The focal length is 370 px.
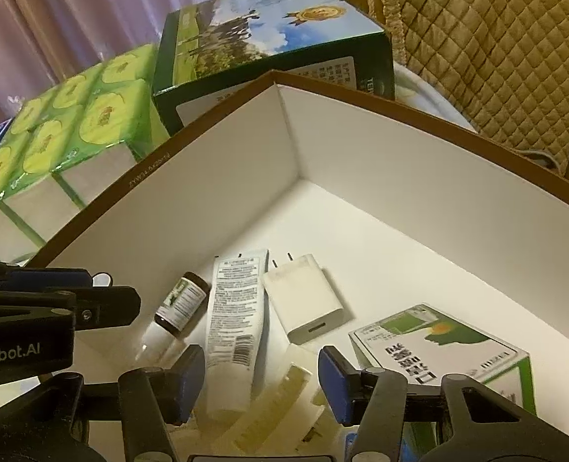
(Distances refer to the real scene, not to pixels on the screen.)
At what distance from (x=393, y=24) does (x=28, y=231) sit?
509mm

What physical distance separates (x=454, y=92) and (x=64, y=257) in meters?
0.524

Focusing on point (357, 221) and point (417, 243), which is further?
point (357, 221)

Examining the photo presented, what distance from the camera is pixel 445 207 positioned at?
23.1cm

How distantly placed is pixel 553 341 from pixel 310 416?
0.589 ft

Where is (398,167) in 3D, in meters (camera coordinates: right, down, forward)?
(0.077, -0.043, 0.242)

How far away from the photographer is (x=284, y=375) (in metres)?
0.209

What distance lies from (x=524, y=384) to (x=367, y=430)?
93 mm

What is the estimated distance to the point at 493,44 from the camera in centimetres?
43.7

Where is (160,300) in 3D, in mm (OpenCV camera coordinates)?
(-101, 56, 287)

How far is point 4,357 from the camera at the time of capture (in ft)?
0.251

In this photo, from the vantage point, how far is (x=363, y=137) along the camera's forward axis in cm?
24.7

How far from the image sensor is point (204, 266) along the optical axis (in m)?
0.304

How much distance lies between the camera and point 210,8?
395 millimetres

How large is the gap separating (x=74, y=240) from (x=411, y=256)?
0.238m

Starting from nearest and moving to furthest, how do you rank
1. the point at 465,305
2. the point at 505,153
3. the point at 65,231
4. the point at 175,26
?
1. the point at 505,153
2. the point at 65,231
3. the point at 465,305
4. the point at 175,26

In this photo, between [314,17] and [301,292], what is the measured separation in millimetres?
246

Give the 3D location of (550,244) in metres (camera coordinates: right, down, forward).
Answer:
(0.154, 0.004, 0.176)

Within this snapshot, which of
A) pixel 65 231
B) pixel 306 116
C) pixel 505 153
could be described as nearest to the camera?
pixel 505 153

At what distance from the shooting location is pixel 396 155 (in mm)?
235

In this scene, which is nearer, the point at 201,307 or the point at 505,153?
the point at 505,153

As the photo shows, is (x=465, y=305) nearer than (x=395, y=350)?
No

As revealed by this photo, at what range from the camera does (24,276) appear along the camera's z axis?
0.497 feet
